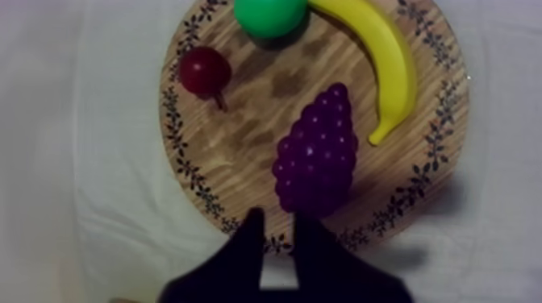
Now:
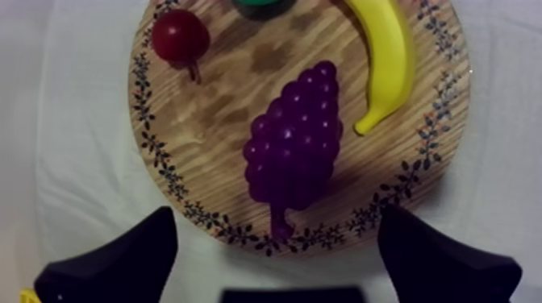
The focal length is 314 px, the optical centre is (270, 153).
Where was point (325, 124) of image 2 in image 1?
[342, 140]
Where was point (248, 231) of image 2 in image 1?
[281, 240]
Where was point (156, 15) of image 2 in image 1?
[179, 52]
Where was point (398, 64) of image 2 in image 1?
[401, 80]
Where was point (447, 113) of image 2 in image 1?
[449, 118]
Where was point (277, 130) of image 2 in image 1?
[300, 149]
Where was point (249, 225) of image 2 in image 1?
[282, 234]
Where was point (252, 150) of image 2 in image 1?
[280, 168]
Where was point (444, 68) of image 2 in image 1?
[443, 78]
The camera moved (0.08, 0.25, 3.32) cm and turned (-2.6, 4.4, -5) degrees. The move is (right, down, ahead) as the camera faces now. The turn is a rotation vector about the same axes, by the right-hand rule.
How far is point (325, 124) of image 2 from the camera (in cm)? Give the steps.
Match in image 1: (342, 140)
Lens distortion: small
Corrected for the turn = (342, 140) rotated by (2.6, -4.4, 5) degrees = (319, 131)
Shift in y = 131 - 124 = 7 px, too small to triangulate
Depth ≈ 22.1 cm
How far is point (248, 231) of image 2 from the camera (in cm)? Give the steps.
Match in image 1: (281, 240)
Lens distortion: small
Corrected for the turn = (281, 240) rotated by (2.6, -4.4, 5) degrees = (250, 225)
Shift in y = 225 - 231 = -6 px, too small to triangulate
Depth ≈ 28.3 cm
